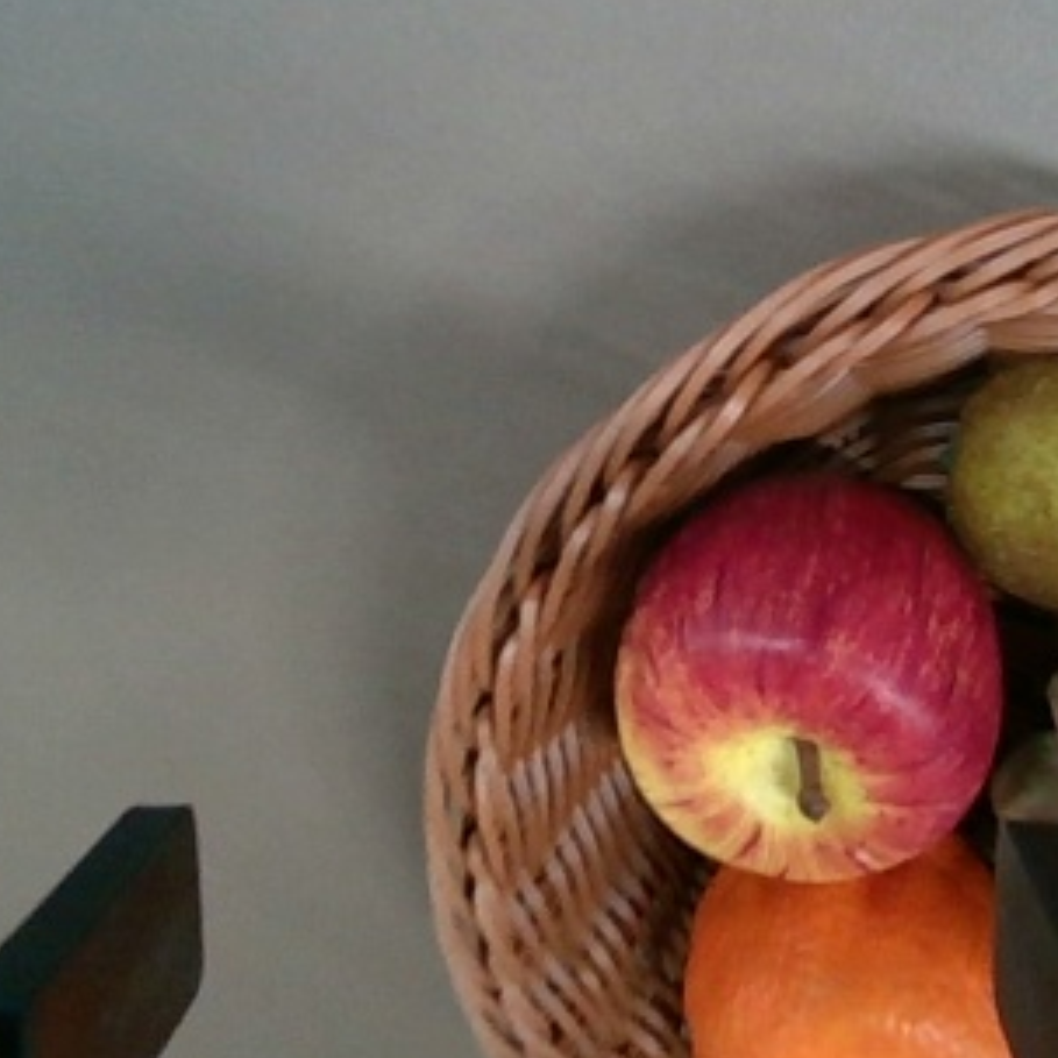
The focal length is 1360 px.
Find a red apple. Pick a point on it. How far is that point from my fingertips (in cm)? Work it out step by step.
Where the fingertips would meet: at (599, 897), depth ~ 16.4 cm
Red apple: at (808, 647), depth ~ 22.0 cm
Forward = object depth - fingertip depth = 22.0 - 16.4 = 5.6 cm
Right of the fingertips ~ 3.0 cm
Down from the fingertips ~ -2.0 cm
Total distance = sqrt(forward**2 + right**2 + down**2) = sqrt(5.6**2 + 3.0**2 + (-2.0)**2) = 6.7 cm
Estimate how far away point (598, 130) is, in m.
0.28
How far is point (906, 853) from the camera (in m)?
0.24
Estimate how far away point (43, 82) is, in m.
0.29
